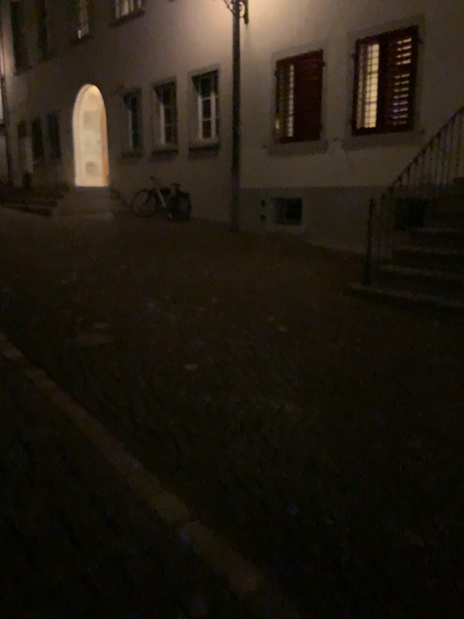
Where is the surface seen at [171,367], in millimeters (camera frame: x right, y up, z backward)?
(-428, -467, -3752)

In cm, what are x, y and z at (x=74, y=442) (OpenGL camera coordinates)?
(-82, -73, -272)

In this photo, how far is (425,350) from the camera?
14.1 ft

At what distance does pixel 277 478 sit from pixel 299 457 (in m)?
0.24

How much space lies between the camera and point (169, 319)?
4.86 metres

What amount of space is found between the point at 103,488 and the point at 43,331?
2.36m

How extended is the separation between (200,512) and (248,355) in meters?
1.87

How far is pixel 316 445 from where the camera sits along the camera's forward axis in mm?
2830

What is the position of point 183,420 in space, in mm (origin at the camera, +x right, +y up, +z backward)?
(-275, -686, -3027)

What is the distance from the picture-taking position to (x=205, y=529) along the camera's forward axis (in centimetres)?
214

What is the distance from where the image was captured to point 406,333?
4.71 metres

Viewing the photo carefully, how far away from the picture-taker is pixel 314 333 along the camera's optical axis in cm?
463

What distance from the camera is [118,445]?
2.73 m

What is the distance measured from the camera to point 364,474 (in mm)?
2588

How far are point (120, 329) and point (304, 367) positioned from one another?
1667mm

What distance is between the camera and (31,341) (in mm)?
4172
